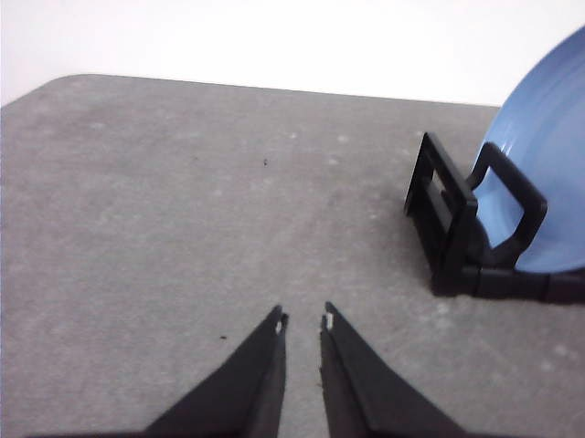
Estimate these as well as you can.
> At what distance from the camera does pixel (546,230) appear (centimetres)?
Approximately 32.0cm.
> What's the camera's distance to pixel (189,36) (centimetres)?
It's 66.5cm away.
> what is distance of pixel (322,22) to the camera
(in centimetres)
Approximately 64.9cm.
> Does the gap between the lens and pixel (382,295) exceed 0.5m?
no
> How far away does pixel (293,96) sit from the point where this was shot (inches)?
Roughly 27.0in.
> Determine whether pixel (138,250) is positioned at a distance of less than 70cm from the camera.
yes
